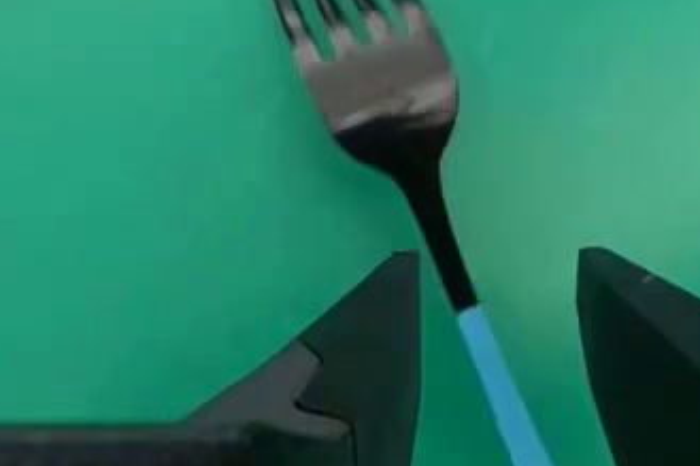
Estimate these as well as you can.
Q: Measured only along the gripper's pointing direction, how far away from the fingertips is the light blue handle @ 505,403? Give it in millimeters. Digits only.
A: 10
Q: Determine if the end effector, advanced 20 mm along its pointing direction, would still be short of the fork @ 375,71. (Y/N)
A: Y
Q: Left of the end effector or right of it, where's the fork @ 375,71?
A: left
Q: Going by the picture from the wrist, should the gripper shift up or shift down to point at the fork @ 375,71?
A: up
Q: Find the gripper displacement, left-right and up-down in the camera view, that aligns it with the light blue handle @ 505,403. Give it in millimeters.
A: right 4; down 34
